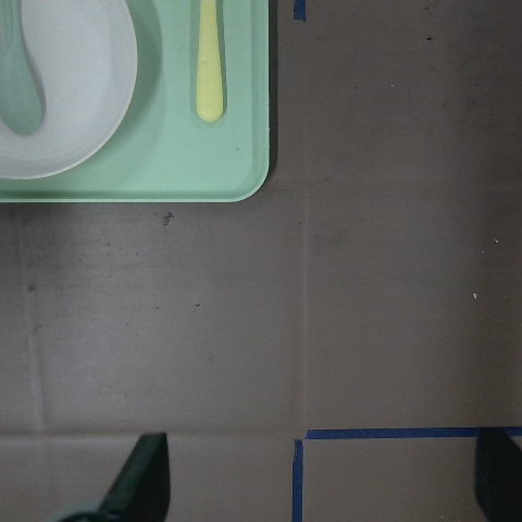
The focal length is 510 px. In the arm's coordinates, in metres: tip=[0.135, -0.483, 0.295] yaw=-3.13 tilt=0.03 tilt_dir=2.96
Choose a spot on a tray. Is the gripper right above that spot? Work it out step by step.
Tray: at (164, 154)
Spot straight below the gripper: (289, 291)
Error right in the image ~ -0.105 m
Error up in the image ~ 0.122 m
Image right, in the arm's axes = (cos(yaw), sin(yaw)) = (cos(-3.13), sin(-3.13)) = (-1.000, -0.012)
Image up, in the arm's axes = (-sin(yaw), cos(yaw)) = (0.012, -1.000)
Move = error right * image right + error up * image up = -0.105 * (-1.000, -0.012) + 0.122 * (0.012, -1.000) = (0.106, -0.121) m
Goal = tip + move = (0.135, -0.483) + (0.106, -0.121) = (0.241, -0.604) m
Distance to move = sqrt(0.106**2 + (-0.121)**2) = 0.161 m
Lined up (within 0.02 m)? 0.161 >= 0.02, so no
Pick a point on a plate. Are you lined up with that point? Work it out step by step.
Plate: at (79, 42)
Spot straight below the gripper: (289, 291)
Error right in the image ~ -0.168 m
Error up in the image ~ 0.212 m
Image right, in the arm's axes = (cos(yaw), sin(yaw)) = (cos(-3.13), sin(-3.13)) = (-1.000, -0.012)
Image up, in the arm's axes = (-sin(yaw), cos(yaw)) = (0.012, -1.000)
Move = error right * image right + error up * image up = -0.168 * (-1.000, -0.012) + 0.212 * (0.012, -1.000) = (0.171, -0.210) m
Goal = tip + move = (0.135, -0.483) + (0.171, -0.210) = (0.306, -0.693) m
Distance to move = sqrt(0.171**2 + (-0.210)**2) = 0.271 m
Lined up (within 0.02 m)? 0.271 >= 0.02, so no
